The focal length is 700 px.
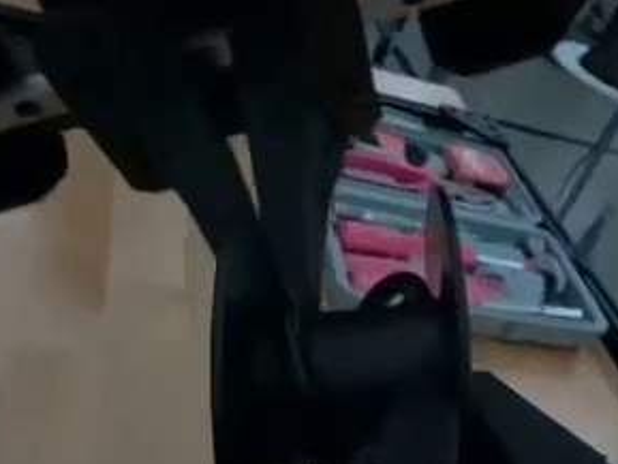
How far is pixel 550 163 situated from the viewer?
276.7cm

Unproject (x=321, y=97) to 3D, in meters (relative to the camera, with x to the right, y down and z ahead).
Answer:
(0.004, -0.031, 0.163)

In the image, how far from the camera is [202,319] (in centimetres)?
39.1

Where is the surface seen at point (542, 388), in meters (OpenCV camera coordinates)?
(0.149, 0.100, 0.425)

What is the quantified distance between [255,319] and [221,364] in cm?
1.2

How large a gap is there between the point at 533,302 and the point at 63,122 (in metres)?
0.356

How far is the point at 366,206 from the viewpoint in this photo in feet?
1.648

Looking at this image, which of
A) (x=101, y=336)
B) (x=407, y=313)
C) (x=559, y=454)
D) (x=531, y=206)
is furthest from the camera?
(x=531, y=206)

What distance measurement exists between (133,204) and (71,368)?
0.475 feet

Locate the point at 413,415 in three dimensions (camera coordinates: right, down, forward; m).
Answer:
(0.013, 0.023, 0.084)

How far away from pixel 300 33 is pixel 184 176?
0.040m

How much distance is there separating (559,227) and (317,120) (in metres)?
0.459

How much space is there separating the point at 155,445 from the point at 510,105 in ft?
10.139

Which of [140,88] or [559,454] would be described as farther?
[140,88]

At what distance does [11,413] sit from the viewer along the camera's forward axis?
312 millimetres

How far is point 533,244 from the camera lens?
526 millimetres

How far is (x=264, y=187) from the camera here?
144mm

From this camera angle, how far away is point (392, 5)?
6.94 inches

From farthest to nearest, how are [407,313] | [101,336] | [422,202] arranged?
[422,202] → [101,336] → [407,313]

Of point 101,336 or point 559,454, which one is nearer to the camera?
point 559,454

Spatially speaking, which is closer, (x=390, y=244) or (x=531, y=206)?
(x=390, y=244)

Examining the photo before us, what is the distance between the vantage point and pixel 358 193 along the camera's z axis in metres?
0.508

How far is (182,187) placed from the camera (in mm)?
150
